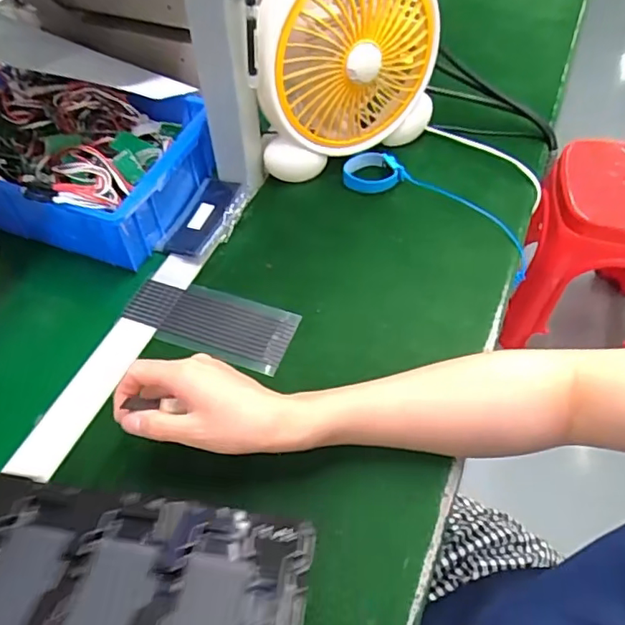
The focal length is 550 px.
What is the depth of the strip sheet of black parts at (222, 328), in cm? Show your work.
Opposite edges: (131, 299), (288, 346)
True span ≈ 15.9 cm
Span in pixels = √((288 - 131)² + (346 - 299)²) = 164 px
Distance from the camera = focal length · true span / span in pixels = 550 · 15.9 / 164 = 53.3 cm
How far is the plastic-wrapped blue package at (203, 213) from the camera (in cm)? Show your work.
Opposite edges: (232, 183), (175, 254)
True span ≈ 10.0 cm
Span in pixels = √((232 - 175)² + (254 - 183)²) = 91 px
Distance from the camera = focal length · true span / span in pixels = 550 · 10.0 / 91 = 60.4 cm
